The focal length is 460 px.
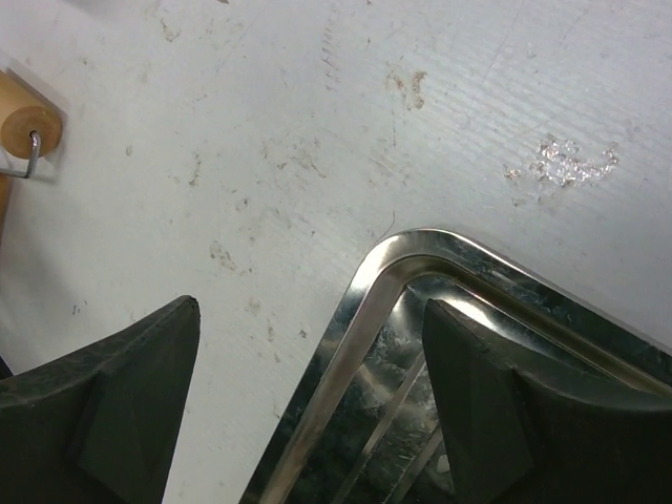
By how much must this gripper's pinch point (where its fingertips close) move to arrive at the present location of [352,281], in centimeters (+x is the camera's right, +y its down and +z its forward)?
(1.6, -0.4, 5.9)

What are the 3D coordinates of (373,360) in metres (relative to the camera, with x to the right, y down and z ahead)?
(0.017, 0.051, 0.214)

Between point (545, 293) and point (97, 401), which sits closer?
point (97, 401)

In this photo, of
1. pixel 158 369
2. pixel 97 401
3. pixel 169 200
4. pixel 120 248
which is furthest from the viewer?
pixel 120 248

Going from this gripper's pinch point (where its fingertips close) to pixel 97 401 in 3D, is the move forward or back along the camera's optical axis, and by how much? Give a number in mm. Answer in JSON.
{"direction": "back", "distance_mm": 72}

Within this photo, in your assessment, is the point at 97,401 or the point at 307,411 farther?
the point at 307,411

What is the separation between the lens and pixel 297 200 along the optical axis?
229 millimetres

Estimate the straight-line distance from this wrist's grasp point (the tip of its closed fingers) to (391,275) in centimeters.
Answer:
6.5

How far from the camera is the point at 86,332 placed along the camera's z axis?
1.063 feet

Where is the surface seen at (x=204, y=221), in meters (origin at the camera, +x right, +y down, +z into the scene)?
(-0.076, -0.018, 0.260)

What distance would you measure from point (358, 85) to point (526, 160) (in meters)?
0.081

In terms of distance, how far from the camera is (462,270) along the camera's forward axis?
0.186 m

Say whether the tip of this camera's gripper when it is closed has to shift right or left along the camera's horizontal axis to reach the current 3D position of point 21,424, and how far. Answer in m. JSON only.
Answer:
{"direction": "left", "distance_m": 0.032}

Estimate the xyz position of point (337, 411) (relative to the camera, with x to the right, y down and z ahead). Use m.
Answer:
(0.001, 0.079, 0.225)

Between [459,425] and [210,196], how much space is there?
0.191m

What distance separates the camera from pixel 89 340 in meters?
0.323

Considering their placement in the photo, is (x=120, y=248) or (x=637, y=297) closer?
(x=637, y=297)

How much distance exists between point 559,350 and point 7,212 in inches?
16.16

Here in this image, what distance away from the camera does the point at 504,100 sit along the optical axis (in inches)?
7.07

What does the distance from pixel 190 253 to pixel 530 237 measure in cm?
18.4

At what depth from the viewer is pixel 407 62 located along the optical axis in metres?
0.197

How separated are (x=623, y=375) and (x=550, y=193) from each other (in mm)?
70

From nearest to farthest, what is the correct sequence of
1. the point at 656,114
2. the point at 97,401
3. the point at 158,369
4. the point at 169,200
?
the point at 97,401
the point at 158,369
the point at 656,114
the point at 169,200

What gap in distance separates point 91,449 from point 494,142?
16.8 cm

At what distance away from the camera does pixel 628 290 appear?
16.5cm

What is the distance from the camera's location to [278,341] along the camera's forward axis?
241mm

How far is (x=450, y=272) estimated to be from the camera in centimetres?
19.3
